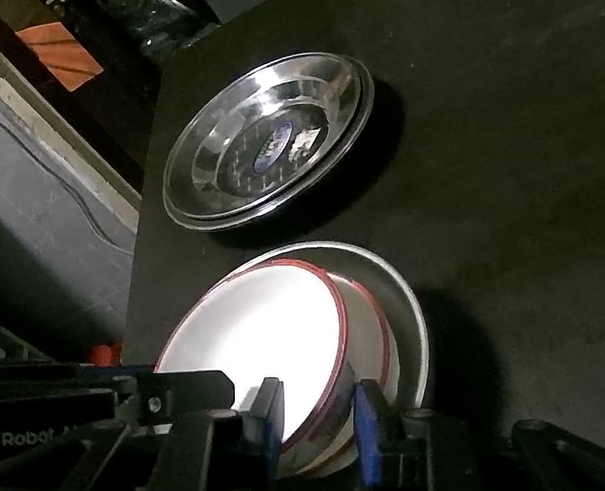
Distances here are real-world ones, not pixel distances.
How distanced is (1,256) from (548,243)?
1223 millimetres

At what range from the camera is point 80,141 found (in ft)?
3.374

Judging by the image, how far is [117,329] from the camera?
136.2 cm

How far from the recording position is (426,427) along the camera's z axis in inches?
3.57

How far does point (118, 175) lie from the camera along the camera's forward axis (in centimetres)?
111.9

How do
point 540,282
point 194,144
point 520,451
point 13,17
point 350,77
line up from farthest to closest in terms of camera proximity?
point 13,17 > point 194,144 > point 350,77 > point 540,282 > point 520,451

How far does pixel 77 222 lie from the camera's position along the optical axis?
1102 mm

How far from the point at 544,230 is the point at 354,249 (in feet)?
0.331

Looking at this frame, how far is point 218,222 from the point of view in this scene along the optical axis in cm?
31.5

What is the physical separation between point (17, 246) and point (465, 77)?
1.108 meters

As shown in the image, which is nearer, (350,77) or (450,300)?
(450,300)

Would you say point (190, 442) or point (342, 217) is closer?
point (190, 442)

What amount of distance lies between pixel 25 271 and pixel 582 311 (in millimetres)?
1249

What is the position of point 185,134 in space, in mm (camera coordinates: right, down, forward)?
(-92, -88, 399)

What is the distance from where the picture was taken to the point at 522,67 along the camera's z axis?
30.7 centimetres

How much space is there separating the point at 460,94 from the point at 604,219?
5.52 inches

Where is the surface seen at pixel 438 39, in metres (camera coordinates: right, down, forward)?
(0.104, -0.160, 0.373)

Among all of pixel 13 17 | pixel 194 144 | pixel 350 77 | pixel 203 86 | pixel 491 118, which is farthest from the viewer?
pixel 13 17

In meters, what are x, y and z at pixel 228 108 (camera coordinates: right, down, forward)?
(-0.059, -0.110, 0.405)

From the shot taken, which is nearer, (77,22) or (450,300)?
(450,300)

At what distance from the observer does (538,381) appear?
0.193m

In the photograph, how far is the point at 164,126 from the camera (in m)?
0.520

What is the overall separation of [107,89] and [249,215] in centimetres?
163.3
